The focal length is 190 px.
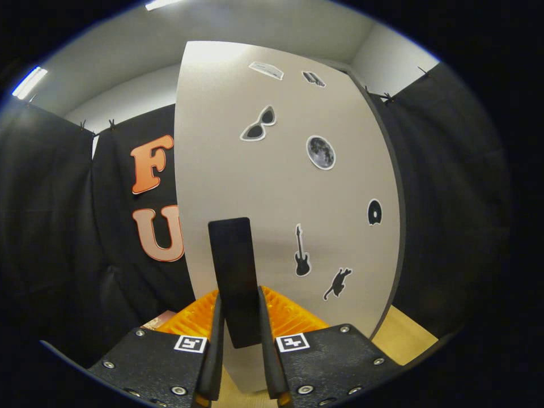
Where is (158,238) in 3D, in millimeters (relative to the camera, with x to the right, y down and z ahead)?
(-497, 177, 701)

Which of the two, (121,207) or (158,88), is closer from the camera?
(121,207)

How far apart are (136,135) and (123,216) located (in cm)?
48.5

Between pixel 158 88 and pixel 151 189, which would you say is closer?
pixel 151 189

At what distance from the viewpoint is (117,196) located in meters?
0.682

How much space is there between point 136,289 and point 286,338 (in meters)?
1.028

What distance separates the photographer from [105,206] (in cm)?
65.6

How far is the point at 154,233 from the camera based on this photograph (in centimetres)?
69.9

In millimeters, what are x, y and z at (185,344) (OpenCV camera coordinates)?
(-35, 73, 52)

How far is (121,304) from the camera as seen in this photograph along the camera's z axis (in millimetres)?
587

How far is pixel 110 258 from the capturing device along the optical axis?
642mm

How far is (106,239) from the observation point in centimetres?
64.4

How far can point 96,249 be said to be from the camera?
0.592 m

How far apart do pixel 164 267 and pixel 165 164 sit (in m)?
0.545

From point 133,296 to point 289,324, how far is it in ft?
3.436

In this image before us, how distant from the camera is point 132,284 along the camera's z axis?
0.672 metres

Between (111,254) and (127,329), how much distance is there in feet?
1.658

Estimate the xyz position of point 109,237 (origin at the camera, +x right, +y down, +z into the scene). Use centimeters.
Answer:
(-80.7, 19.0, 65.5)

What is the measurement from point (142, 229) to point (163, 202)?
0.194 m

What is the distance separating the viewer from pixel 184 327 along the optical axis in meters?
0.071
